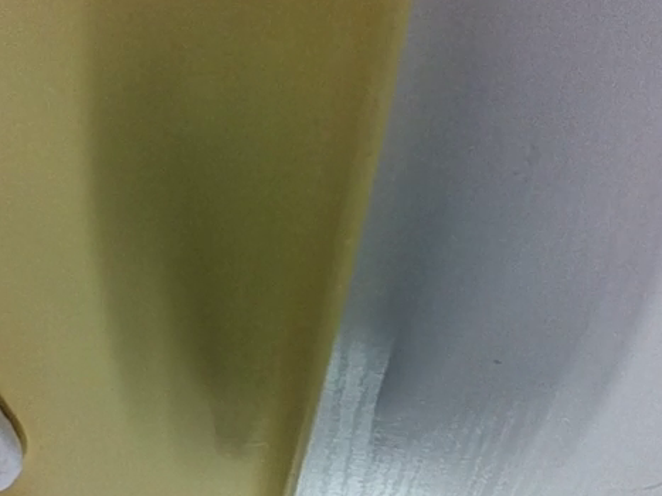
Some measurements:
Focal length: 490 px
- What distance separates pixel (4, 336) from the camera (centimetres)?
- It's roughly 9.8 centimetres from the lens.
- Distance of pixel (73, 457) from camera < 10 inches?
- Yes
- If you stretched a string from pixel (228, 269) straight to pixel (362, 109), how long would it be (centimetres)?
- ~3.7 centimetres
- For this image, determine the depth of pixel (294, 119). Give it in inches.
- I'd estimate 3.0 inches.
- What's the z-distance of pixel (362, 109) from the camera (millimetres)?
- Roughly 75 millimetres.
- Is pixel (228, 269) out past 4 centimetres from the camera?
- Yes
